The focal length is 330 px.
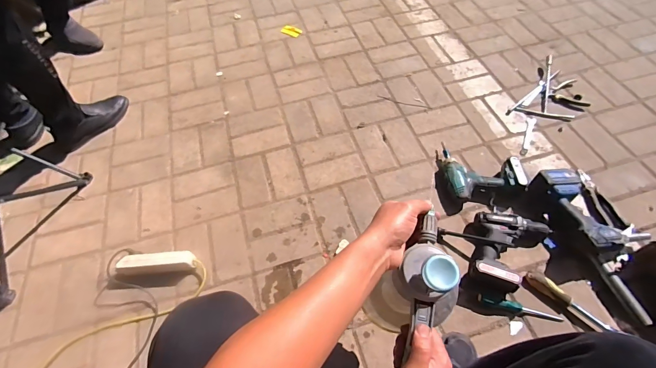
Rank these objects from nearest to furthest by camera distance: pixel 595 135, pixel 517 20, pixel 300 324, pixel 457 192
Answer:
pixel 300 324 → pixel 457 192 → pixel 595 135 → pixel 517 20

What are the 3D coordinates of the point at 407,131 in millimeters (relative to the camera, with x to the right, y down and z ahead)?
(266, -176, 1109)

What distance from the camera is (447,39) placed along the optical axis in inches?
53.19

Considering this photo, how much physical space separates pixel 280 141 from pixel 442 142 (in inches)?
20.70

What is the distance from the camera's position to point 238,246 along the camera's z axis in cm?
91.9

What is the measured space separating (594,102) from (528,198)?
488 millimetres

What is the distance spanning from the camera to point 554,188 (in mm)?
858

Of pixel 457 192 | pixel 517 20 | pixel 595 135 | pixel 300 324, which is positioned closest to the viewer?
pixel 300 324

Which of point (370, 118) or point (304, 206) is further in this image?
point (370, 118)

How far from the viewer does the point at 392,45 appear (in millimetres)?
1334

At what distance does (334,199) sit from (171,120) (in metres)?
0.661

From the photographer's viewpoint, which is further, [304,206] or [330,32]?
[330,32]

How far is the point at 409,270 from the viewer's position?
0.415 meters

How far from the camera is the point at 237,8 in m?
1.539

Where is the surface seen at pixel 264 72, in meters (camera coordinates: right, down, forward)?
(-0.246, -0.435, 1.293)

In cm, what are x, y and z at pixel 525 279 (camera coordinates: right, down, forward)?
(47.6, 23.2, 80.3)

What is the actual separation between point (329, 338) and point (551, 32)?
1556 mm

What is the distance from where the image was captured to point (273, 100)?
1.202 m

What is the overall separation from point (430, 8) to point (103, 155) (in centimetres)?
141.4

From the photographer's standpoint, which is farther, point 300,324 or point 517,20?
point 517,20

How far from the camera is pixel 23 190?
3.353 ft

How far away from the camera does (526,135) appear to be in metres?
1.055

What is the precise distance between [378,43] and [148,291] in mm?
1184
